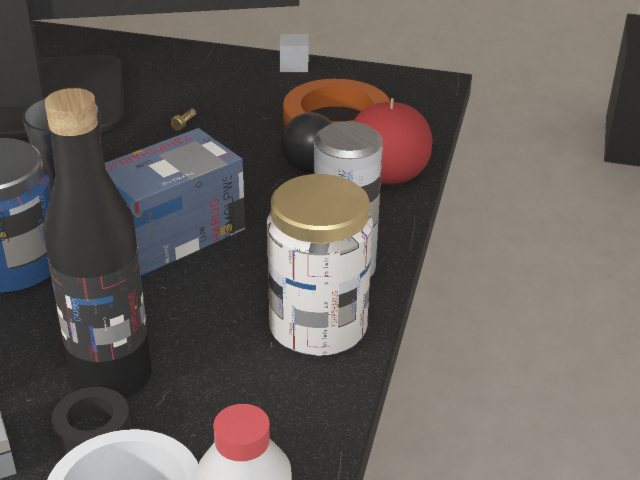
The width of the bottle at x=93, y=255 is 58 millimetres.
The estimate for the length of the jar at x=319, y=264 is 137 millimetres.
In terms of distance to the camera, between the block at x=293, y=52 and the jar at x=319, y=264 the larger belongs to the block.
